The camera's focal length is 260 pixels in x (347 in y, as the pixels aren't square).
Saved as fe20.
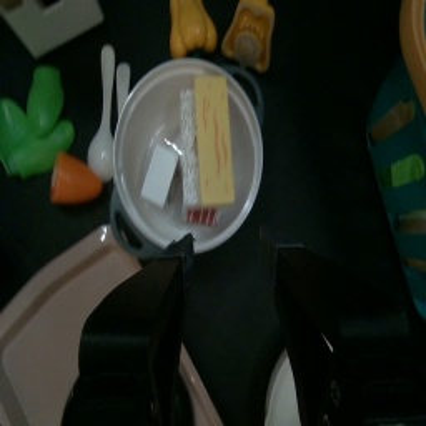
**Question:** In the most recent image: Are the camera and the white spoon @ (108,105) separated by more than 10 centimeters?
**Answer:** yes

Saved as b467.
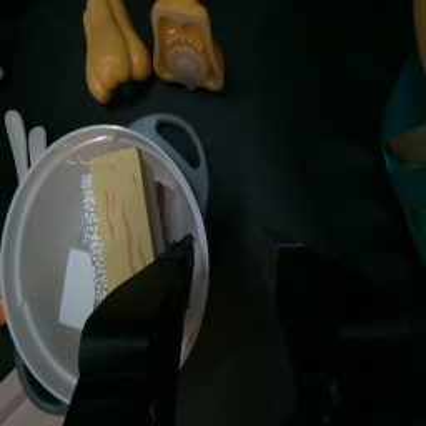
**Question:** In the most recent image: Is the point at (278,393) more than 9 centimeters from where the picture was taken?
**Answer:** yes

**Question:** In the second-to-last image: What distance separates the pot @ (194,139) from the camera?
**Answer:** ~20.0 centimeters

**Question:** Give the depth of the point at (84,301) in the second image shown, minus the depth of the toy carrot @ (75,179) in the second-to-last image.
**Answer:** -6.8 centimeters

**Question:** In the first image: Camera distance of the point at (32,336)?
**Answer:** ~22.9 centimeters

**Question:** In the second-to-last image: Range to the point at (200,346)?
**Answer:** ~24.7 centimeters

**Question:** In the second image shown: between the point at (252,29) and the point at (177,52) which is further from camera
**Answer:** the point at (252,29)

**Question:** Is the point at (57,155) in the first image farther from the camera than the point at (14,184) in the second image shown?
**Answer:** yes

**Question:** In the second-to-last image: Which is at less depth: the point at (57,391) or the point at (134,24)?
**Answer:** the point at (57,391)

